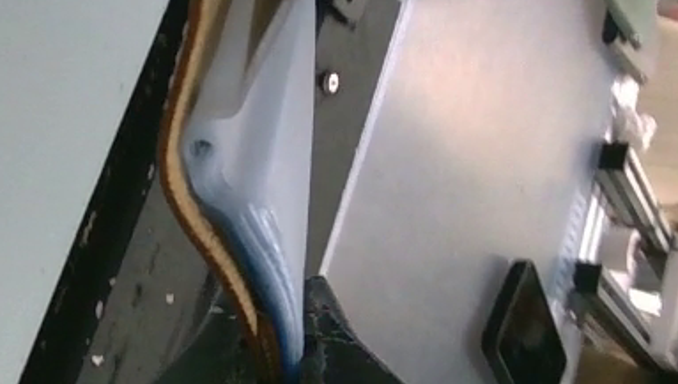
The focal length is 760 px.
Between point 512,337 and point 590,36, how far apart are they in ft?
0.926

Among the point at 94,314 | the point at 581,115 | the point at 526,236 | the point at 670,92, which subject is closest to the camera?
the point at 94,314

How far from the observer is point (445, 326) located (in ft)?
1.648

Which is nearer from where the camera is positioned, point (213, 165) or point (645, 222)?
point (213, 165)

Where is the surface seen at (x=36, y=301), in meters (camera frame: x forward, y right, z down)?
(0.250, -0.102, 0.037)

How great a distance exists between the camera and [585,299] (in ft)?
2.295

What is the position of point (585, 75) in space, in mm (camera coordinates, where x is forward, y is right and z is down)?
(676, 213, -102)

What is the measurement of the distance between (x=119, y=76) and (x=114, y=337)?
9.6 centimetres

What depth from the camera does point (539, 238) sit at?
624 millimetres

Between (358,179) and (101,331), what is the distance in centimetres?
17.0

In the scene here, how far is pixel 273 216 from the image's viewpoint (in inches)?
3.72

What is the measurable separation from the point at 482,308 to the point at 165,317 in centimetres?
30.2

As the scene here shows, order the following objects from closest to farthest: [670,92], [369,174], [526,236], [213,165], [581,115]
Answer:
1. [213,165]
2. [369,174]
3. [526,236]
4. [581,115]
5. [670,92]

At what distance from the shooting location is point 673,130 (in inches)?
50.54

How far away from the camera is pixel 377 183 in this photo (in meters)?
0.417

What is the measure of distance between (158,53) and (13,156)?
7.1 centimetres

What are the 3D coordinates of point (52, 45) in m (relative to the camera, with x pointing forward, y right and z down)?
(0.245, -0.095, -0.048)

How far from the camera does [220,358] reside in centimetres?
9.8

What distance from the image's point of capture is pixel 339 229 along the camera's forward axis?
15.17 inches

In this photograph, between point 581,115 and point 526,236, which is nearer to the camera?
point 526,236

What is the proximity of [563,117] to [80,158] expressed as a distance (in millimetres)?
475

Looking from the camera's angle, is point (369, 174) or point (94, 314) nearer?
point (94, 314)

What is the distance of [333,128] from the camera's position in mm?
374
